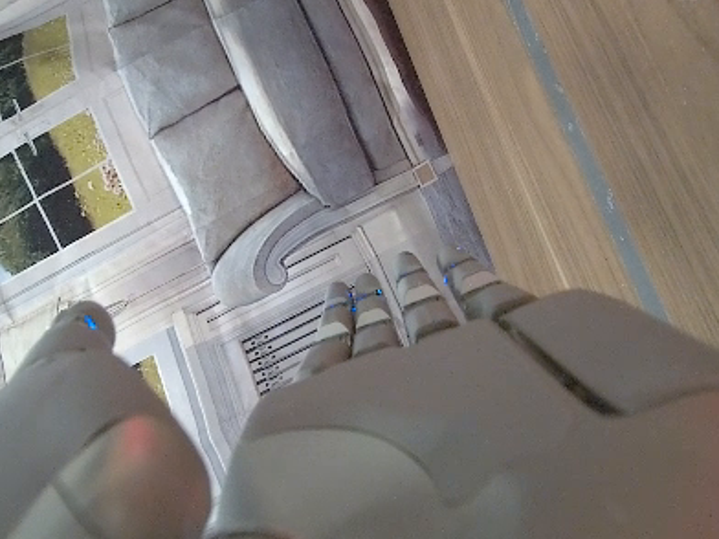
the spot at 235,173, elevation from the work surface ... 290mm.
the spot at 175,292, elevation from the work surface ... 429mm.
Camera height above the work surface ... 157mm.
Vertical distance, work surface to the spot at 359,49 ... 61mm.
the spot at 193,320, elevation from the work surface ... 411mm.
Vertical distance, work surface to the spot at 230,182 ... 301mm.
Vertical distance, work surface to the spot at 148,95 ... 373mm.
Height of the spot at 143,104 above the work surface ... 384mm.
